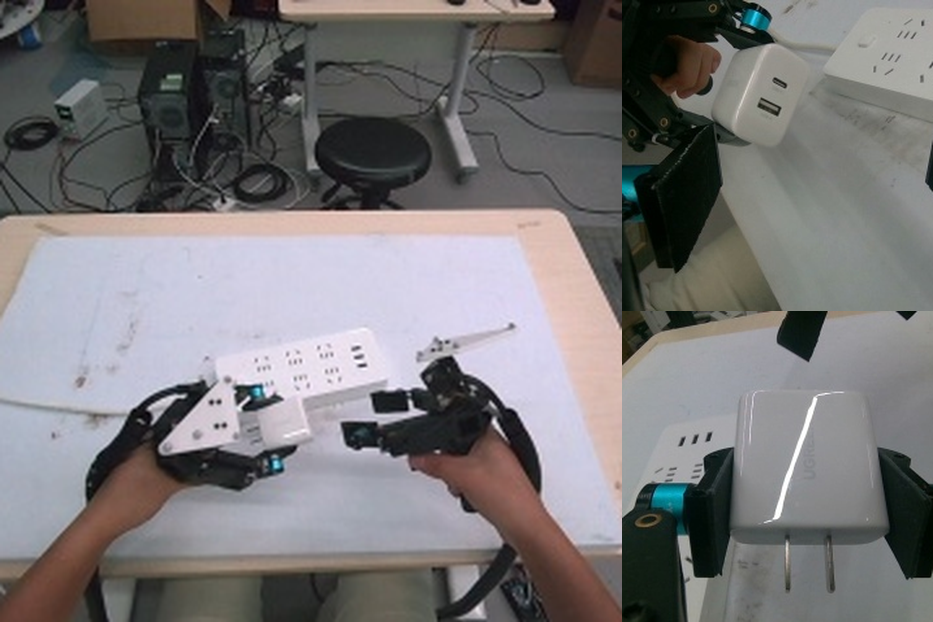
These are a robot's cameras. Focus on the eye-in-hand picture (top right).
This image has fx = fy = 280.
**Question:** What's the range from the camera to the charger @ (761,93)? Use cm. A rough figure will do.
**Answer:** Roughly 14 centimeters.

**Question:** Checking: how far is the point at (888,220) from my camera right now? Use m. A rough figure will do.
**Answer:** About 0.19 meters from the camera.

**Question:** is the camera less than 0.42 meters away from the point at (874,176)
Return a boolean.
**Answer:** True

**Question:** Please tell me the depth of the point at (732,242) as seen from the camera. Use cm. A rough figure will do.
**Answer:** Roughly 40 centimeters.

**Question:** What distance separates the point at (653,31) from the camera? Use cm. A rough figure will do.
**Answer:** Around 19 centimeters.

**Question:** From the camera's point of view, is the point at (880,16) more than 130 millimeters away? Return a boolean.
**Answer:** True

